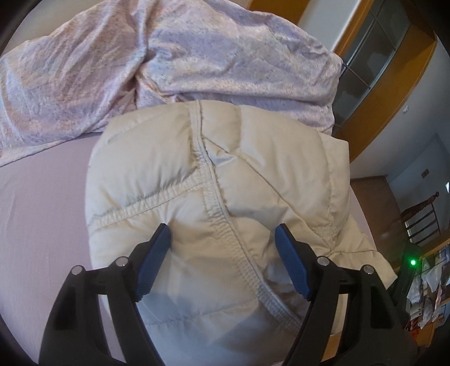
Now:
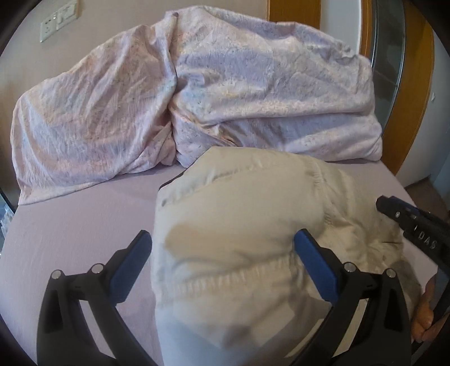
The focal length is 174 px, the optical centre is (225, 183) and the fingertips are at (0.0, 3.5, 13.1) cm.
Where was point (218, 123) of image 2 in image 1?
[176, 93]
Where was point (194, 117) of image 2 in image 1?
[156, 86]
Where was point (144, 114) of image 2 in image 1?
[113, 80]
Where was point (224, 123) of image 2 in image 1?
[180, 94]
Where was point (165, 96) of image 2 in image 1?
[134, 65]
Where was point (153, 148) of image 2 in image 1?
[116, 110]
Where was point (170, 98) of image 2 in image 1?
[138, 68]
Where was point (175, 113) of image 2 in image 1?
[140, 81]
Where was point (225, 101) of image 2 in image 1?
[185, 75]
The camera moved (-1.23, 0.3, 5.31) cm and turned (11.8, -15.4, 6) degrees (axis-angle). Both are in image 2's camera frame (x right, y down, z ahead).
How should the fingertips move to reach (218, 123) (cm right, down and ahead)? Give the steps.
In image 1: (176, 93)
Lens distortion: too large to triangulate
Depth by eye ≈ 29.5 cm
Right of the camera ≈ -1.2 cm
Down from the camera ≈ -10.8 cm
From the fingertips = (right, down, depth) - fingertips = (-1.2, -10.8, 29.5) - (0.0, 3.5, 13.1) = (-1.2, -14.3, 16.4) cm
If I closed now, would that point be between the fingertips? no
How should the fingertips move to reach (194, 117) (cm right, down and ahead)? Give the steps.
In image 1: (156, 86)
Lens distortion: too large to triangulate
Depth by eye ≈ 29.4 cm
Right of the camera ≈ -5.6 cm
Down from the camera ≈ -12.0 cm
From the fingertips = (right, down, depth) - fingertips = (-5.6, -12.0, 29.4) - (0.0, 3.5, 13.1) = (-5.6, -15.5, 16.3) cm
If I closed now, would that point be between the fingertips? no
